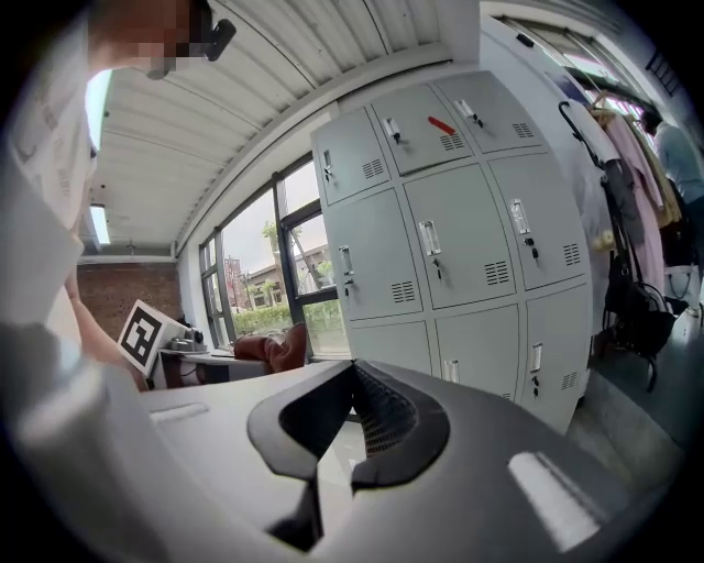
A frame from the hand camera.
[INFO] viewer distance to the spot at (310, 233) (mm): 1657
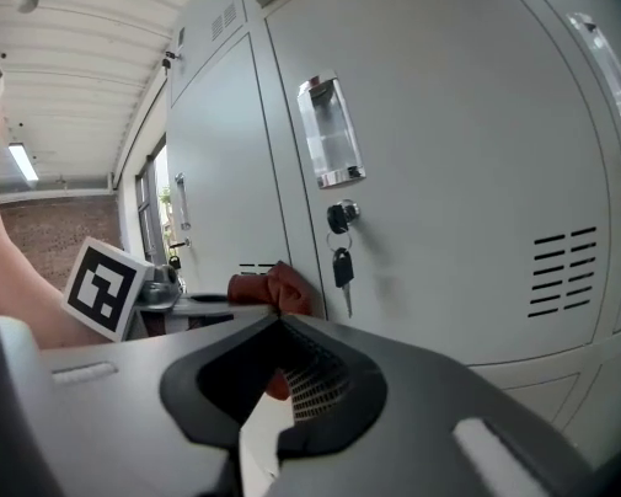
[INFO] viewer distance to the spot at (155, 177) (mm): 2165
